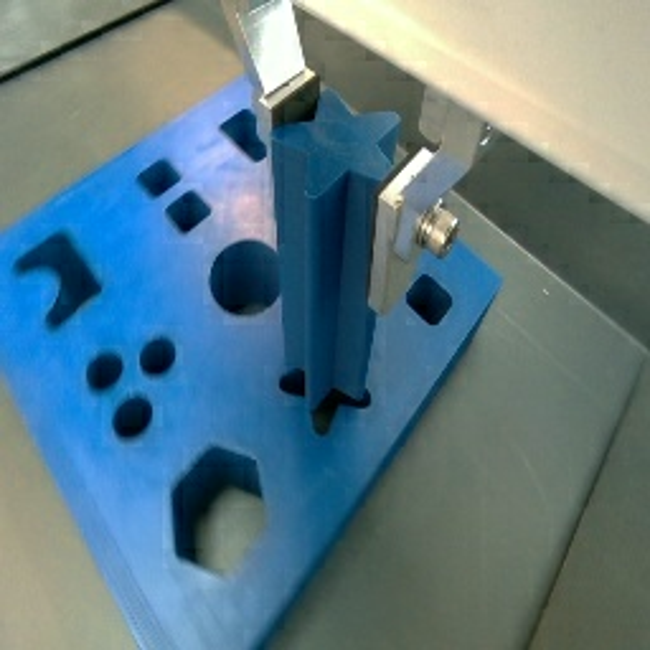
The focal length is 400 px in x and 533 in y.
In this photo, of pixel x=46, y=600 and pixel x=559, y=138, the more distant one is pixel x=46, y=600.
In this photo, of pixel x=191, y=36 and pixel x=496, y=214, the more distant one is pixel x=191, y=36.
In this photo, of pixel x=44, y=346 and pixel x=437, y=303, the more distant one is pixel x=437, y=303.
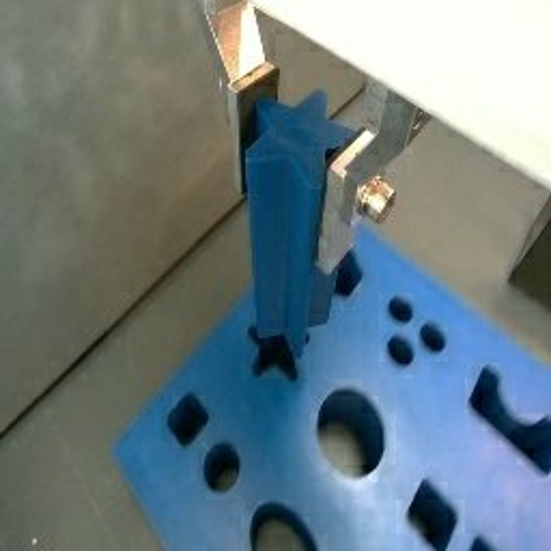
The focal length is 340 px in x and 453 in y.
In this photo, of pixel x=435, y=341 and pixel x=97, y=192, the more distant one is pixel x=97, y=192.
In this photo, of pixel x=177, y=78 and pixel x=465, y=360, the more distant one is pixel x=177, y=78.
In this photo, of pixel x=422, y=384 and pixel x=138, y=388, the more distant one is pixel x=138, y=388.
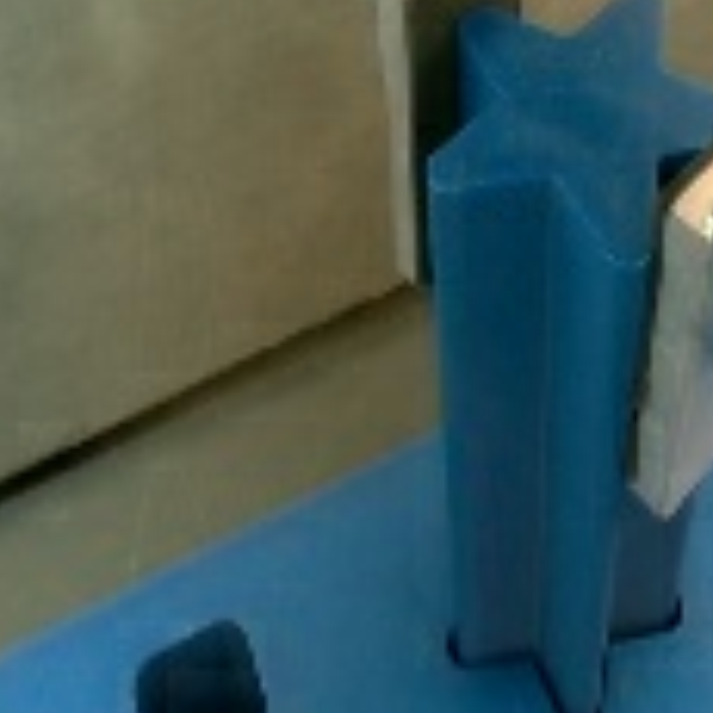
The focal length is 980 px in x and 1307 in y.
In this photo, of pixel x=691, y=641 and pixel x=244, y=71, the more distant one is pixel x=244, y=71.
